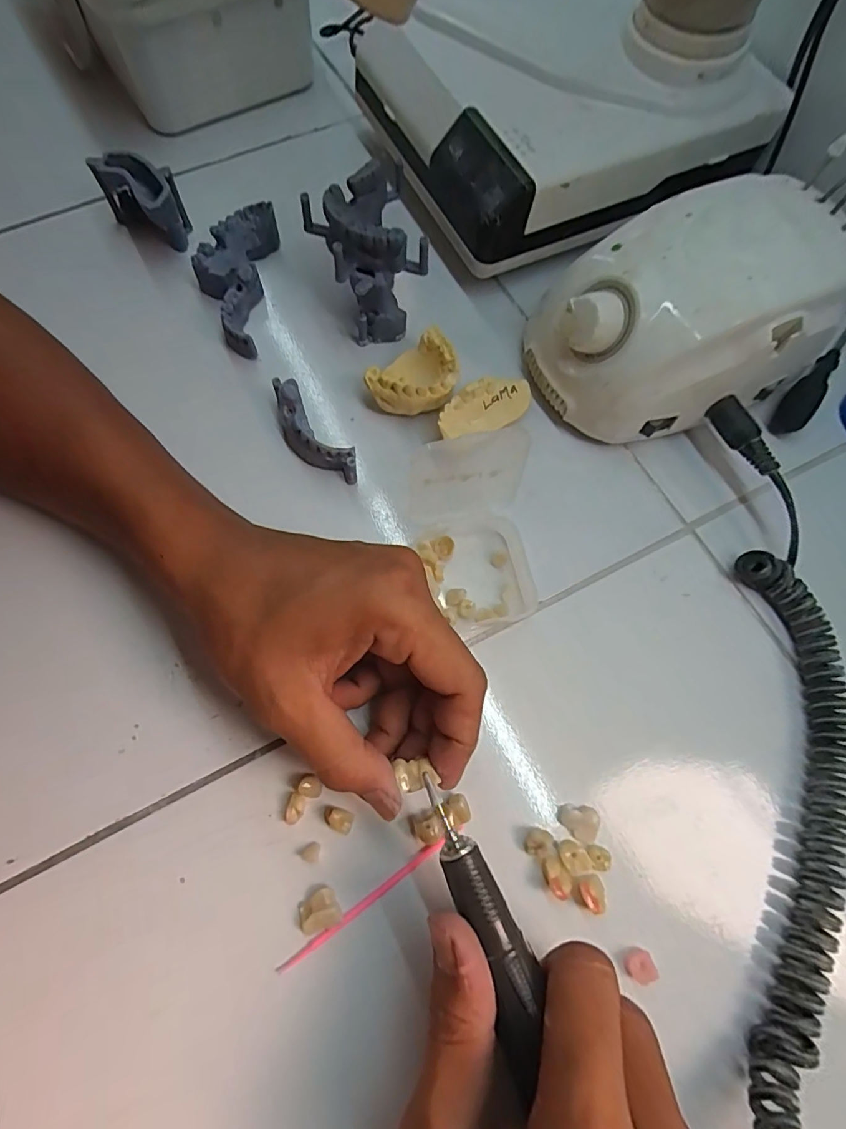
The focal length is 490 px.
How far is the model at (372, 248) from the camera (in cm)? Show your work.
Opposite edges: (332, 184), (403, 337)
Real size ≈ 10.1 cm
Size in pixels = sqrt((403 - 332)^2 + (337 - 184)^2) = 169 px
Depth = focal length * real size / size in pixels = 490 * 10.1 / 169 = 29.3 cm
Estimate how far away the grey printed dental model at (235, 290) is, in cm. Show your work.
Opposite edges: (269, 202), (238, 354)
Real size ≈ 10.1 cm
Size in pixels = sqrt((269 - 238)^2 + (354 - 202)^2) = 155 px
Depth = focal length * real size / size in pixels = 490 * 10.1 / 155 = 31.9 cm
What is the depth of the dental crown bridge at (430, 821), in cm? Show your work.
Opposite edges: (409, 831), (469, 807)
Real size ≈ 2.9 cm
Size in pixels = sqrt((469 - 409)^2 + (831 - 807)^2) = 65 px
Depth = focal length * real size / size in pixels = 490 * 2.9 / 65 = 21.9 cm
